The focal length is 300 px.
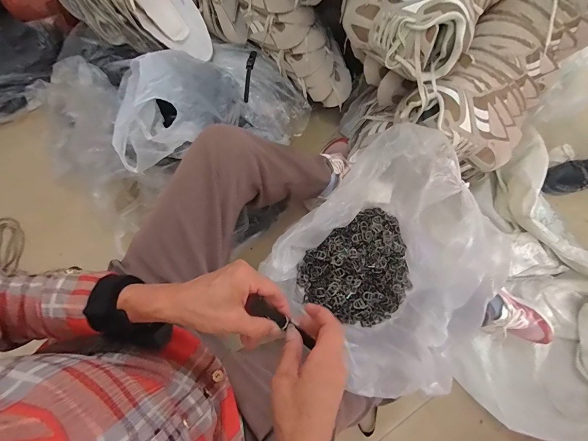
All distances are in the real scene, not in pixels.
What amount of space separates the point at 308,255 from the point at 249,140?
241 mm

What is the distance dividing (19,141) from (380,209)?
39.33 inches

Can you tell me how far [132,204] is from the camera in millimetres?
723

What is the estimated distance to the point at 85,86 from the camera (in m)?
0.642

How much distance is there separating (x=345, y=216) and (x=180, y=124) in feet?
1.115

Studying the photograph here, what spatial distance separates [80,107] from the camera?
2.183ft

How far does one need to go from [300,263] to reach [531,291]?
672mm

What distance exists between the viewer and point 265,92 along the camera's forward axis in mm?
743

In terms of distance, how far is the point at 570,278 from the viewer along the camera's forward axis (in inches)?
31.19

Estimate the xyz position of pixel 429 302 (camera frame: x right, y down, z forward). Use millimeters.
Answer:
(232, 141, 509)

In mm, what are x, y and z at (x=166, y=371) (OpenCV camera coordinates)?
(-138, 163, 320)

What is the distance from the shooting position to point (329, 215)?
19.12 inches

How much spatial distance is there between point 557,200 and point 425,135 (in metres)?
0.689

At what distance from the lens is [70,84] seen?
660 mm

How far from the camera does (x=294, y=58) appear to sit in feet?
2.468

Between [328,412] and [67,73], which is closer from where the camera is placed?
[328,412]

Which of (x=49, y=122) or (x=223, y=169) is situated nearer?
(x=223, y=169)

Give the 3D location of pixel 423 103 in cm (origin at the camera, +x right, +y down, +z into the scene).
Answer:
(24.6, -22.2, 56.4)

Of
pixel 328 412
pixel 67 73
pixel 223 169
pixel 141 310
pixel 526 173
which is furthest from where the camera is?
pixel 526 173

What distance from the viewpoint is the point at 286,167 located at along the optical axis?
587 millimetres

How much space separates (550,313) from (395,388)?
2.316ft

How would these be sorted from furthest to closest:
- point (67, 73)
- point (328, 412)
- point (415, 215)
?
point (67, 73), point (415, 215), point (328, 412)

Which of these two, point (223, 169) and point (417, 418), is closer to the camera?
point (223, 169)
